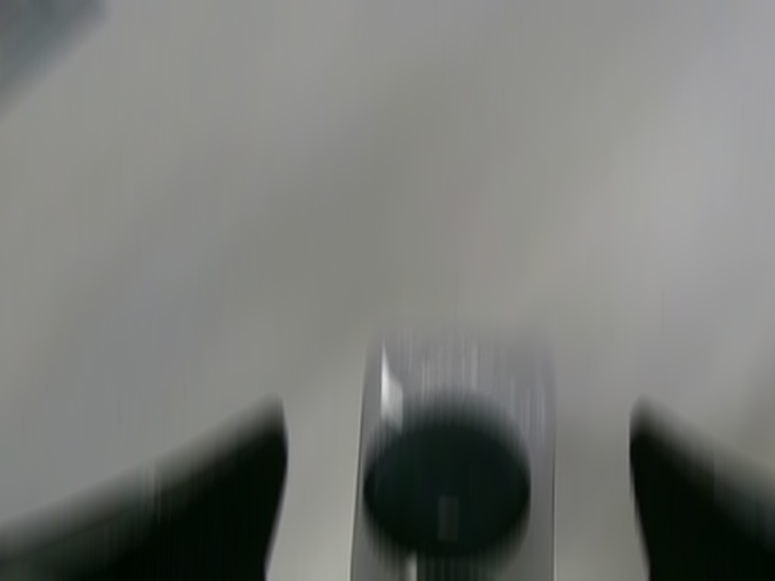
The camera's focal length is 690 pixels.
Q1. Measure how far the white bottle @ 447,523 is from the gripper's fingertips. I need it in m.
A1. 0.023 m

